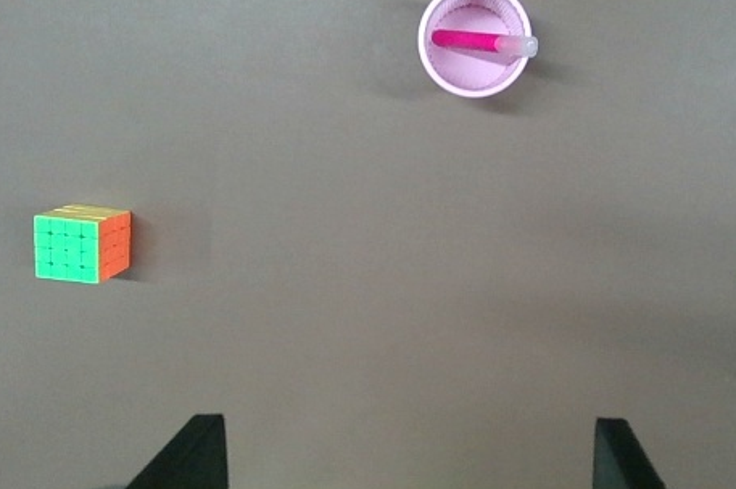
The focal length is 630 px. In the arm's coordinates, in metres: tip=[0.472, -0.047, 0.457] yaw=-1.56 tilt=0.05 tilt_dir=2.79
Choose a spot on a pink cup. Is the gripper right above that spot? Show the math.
Pink cup: pixel (475, 41)
Going straight down, the gripper lands at: (448, 222)
Offset right in the image ~ 0.027 m
Offset up in the image ~ 0.164 m
Image right, in the arm's axes = (cos(yaw), sin(yaw)) = (cos(-1.56), sin(-1.56)) = (0.011, -1.000)
Image up, in the arm's axes = (-sin(yaw), cos(yaw)) = (1.000, 0.011)
Move = offset right * image right + offset up * image up = 0.027 * (0.011, -1.000) + 0.164 * (1.000, 0.011) = (0.164, -0.025) m
Goal = tip + move = (0.472, -0.047) + (0.164, -0.025) = (0.636, -0.072) m
Length of the move = sqrt(0.164**2 + (-0.025)**2) = 0.166 m
Lined up (within 0.02 m)? 0.166 >= 0.02, so no
